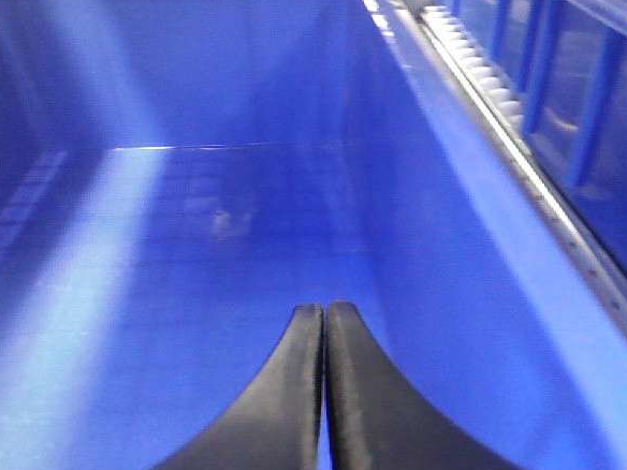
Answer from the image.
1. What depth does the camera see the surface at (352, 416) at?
about 0.076 m
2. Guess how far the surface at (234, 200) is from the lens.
about 0.473 m
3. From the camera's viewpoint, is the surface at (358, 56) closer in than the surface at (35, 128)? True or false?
true
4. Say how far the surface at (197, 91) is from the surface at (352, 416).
about 0.478 m
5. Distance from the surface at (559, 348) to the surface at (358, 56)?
about 0.357 m
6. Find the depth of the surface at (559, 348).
about 0.138 m
